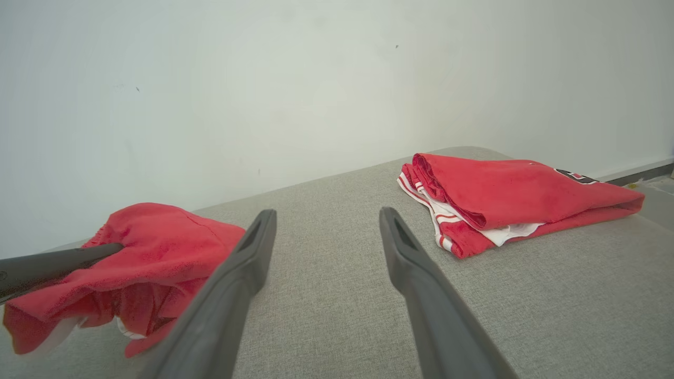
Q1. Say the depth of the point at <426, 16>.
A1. 538 millimeters.

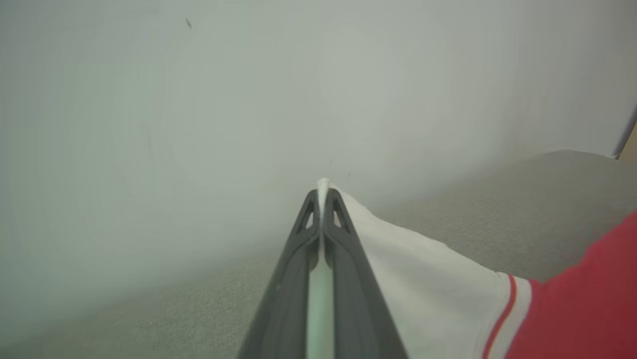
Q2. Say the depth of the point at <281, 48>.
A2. 304 millimeters.

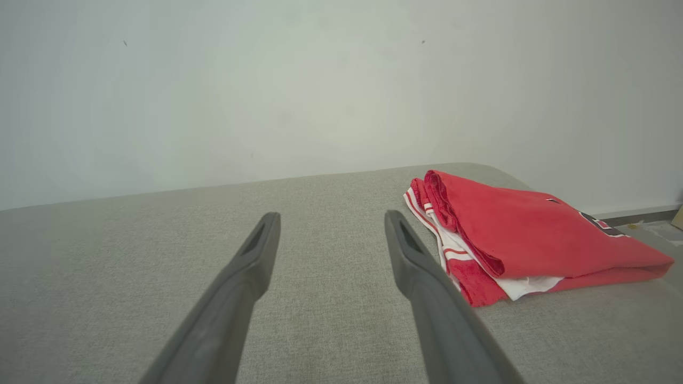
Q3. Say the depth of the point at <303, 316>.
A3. 211 millimeters.

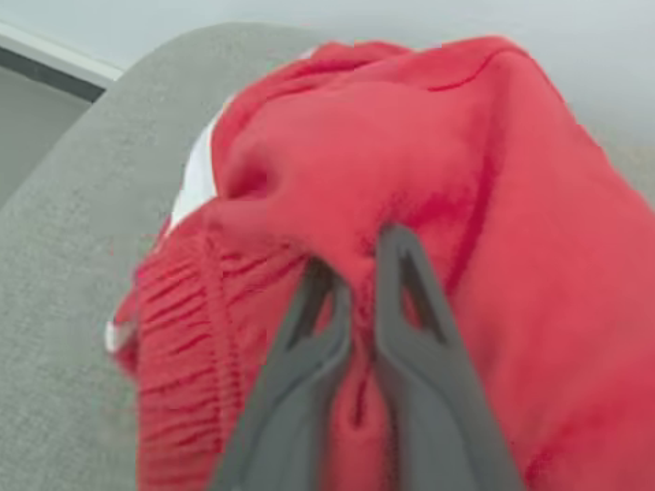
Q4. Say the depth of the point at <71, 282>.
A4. 292 millimeters.

